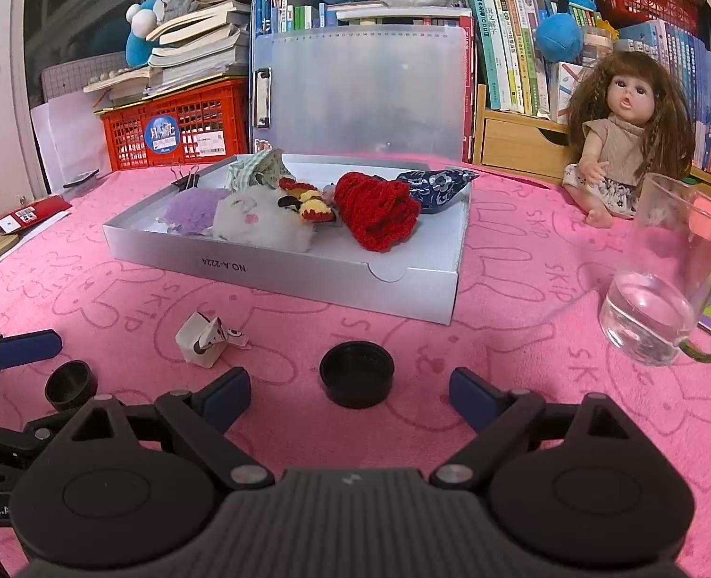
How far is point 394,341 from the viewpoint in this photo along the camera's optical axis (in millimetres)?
184

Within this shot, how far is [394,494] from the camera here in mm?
51

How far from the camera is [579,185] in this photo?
336 millimetres

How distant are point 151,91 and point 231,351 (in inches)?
22.85

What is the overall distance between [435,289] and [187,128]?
571 mm

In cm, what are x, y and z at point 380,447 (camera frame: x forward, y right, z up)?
(13.3, 1.0, -6.5)

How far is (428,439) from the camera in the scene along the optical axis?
136 mm

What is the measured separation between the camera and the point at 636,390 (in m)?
0.142

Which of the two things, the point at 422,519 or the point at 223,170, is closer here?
the point at 422,519

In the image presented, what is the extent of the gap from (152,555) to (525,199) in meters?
0.424

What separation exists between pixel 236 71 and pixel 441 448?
22.68 inches

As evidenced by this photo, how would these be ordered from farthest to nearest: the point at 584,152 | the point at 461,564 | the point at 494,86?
the point at 494,86
the point at 584,152
the point at 461,564

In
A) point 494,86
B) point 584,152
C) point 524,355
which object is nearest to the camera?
point 524,355

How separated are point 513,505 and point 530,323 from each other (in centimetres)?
16.8

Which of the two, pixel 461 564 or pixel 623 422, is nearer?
pixel 461 564

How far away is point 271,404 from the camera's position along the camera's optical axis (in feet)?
0.497

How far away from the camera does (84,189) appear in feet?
1.637

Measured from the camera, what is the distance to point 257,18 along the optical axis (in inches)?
16.35

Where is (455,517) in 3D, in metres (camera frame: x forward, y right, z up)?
(0.045, 0.016, -0.035)

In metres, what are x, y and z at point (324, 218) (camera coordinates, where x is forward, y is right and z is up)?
(0.237, -0.021, 0.048)

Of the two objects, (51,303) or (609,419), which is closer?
(609,419)

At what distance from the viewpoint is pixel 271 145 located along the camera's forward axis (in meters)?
0.498

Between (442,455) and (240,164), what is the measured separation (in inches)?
11.78
